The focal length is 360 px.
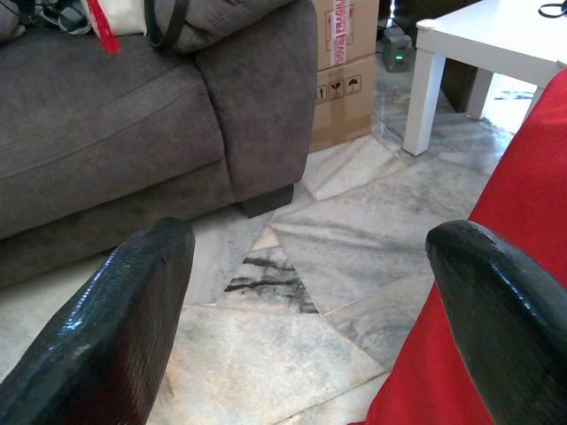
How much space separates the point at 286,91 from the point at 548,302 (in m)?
0.674

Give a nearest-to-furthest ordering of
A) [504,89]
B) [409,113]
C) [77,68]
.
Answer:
[77,68], [409,113], [504,89]

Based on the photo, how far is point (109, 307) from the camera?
0.060 metres

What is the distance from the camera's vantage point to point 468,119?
3.544ft

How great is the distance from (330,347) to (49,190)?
0.560 m

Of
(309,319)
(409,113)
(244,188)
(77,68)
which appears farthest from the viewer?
(409,113)

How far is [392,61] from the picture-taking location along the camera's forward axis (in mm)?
1315

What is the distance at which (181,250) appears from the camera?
3.42 inches

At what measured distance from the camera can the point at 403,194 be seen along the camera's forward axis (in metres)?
0.894

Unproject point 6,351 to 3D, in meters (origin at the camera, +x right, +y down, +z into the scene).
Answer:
(-0.561, 0.285, 0.719)

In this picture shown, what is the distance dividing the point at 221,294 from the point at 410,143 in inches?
25.01

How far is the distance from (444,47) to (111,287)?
874 mm

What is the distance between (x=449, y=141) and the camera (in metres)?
1.016

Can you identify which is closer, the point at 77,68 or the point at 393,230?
the point at 77,68

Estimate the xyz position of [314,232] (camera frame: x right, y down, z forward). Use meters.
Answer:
(0.069, 0.053, 0.846)

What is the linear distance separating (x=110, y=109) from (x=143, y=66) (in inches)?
3.55

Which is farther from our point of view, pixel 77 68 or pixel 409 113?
pixel 409 113

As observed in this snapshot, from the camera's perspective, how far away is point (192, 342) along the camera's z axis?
69.0 centimetres

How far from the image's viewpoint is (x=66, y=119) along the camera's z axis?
0.558m

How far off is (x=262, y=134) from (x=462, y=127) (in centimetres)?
66.6

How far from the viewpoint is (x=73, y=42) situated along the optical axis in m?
0.633

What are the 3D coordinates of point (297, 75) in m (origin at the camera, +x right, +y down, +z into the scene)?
(0.024, -0.255, 0.676)

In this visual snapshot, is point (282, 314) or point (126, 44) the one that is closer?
point (126, 44)
